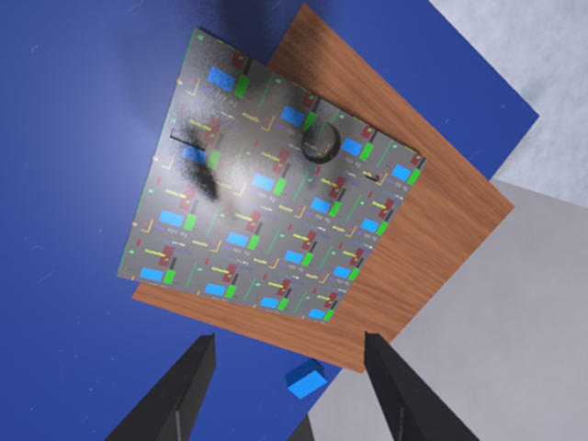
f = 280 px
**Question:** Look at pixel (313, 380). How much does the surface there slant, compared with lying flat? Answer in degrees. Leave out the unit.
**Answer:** 0

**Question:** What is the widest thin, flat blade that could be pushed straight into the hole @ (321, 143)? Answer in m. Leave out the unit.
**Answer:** 0.03

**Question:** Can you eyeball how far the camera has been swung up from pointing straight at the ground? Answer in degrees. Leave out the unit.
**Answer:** 27

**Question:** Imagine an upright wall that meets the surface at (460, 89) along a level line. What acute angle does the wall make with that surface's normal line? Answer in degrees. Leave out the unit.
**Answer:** 0

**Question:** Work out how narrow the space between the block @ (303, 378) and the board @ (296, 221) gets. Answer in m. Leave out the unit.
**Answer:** 0.07

